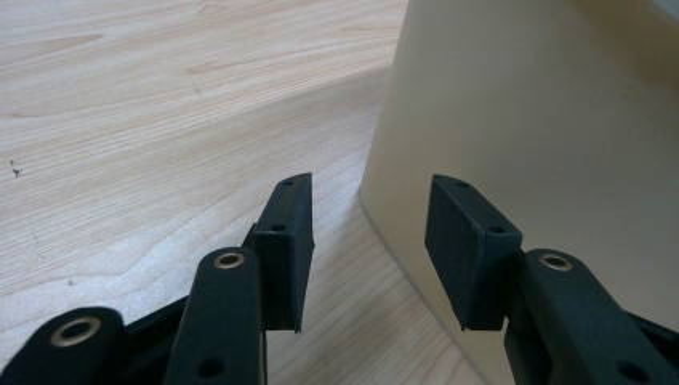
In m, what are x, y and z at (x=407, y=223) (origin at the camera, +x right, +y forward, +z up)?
(0.029, 0.148, -0.013)

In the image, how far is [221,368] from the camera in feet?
0.162

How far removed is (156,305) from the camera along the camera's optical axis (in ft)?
0.465

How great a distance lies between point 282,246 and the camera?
0.248ft

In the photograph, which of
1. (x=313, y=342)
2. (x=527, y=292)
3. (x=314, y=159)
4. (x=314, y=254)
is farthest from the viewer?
(x=314, y=159)

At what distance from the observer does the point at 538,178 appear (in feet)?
0.283

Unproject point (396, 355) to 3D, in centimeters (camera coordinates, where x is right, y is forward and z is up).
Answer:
(2.4, 14.5, -6.8)

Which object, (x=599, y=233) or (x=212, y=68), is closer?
(x=599, y=233)

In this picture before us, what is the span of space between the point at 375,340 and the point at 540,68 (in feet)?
0.387

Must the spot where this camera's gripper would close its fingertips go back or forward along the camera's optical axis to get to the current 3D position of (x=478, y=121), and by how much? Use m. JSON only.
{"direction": "back", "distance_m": 0.021}

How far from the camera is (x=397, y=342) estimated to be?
0.148 meters

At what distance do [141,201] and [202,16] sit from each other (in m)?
0.151

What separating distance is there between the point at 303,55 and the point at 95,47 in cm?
12.9

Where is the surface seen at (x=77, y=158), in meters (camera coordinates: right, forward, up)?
(-0.131, 0.172, 0.017)

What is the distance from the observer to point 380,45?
257 mm

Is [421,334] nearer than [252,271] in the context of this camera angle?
No

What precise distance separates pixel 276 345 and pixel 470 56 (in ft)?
0.408

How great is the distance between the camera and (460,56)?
0.091 meters

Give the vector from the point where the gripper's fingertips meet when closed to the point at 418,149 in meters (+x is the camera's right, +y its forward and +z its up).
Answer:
(0.017, 0.005, 0.022)

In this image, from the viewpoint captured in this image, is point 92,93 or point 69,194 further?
point 92,93

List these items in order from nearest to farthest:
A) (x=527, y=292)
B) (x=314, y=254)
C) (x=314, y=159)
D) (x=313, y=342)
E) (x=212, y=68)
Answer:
(x=527, y=292)
(x=313, y=342)
(x=314, y=254)
(x=314, y=159)
(x=212, y=68)

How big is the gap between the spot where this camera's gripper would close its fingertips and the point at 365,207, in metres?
0.062

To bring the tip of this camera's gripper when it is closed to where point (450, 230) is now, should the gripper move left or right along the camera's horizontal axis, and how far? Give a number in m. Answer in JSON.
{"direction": "right", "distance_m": 0.018}

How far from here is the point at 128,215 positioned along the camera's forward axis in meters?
0.160

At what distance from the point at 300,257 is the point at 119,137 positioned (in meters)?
0.153

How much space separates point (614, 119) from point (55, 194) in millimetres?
209

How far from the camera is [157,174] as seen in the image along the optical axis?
0.174m
